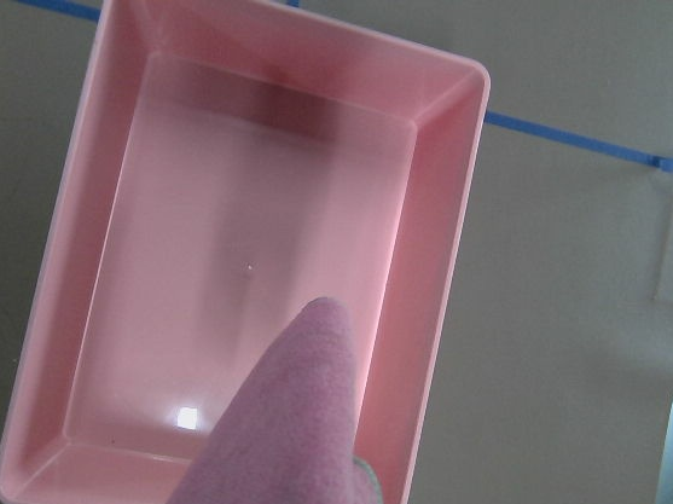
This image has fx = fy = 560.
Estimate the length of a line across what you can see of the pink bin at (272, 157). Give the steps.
Actual size ~ 24.3 cm
Edges: (50, 235), (442, 314)
Apparent size = sqrt((442 - 50)**2 + (314 - 235)**2) = 400 px
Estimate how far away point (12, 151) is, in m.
0.413
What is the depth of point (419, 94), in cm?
41.6
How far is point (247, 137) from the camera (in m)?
0.440
